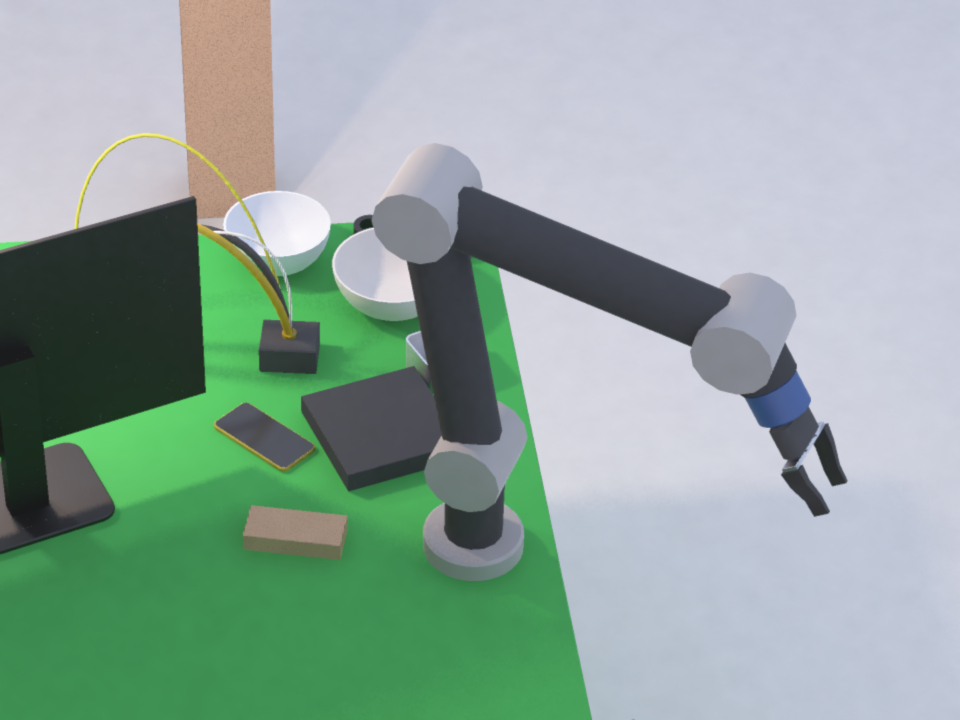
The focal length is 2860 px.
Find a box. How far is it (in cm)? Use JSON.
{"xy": [295, 532], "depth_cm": 389.8}
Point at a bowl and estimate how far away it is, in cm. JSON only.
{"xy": [282, 228], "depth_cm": 442.3}
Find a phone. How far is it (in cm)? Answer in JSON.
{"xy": [264, 437], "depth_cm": 407.2}
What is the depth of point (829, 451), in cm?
365.0
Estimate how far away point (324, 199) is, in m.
5.710
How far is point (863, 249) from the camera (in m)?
5.631
